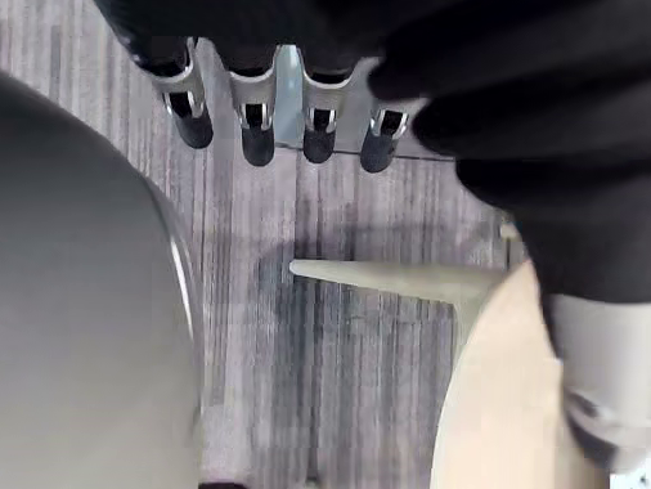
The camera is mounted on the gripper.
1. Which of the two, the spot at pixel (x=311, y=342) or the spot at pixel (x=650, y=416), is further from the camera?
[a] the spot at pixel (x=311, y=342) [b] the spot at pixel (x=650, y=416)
[a] the spot at pixel (x=311, y=342)
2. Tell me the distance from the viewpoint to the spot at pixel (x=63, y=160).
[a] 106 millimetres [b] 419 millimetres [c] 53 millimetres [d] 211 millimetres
[a] 106 millimetres
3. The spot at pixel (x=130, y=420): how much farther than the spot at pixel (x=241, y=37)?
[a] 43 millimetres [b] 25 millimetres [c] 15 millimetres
[a] 43 millimetres
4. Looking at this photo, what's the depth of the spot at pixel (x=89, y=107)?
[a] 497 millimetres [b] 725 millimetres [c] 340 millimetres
[a] 497 millimetres
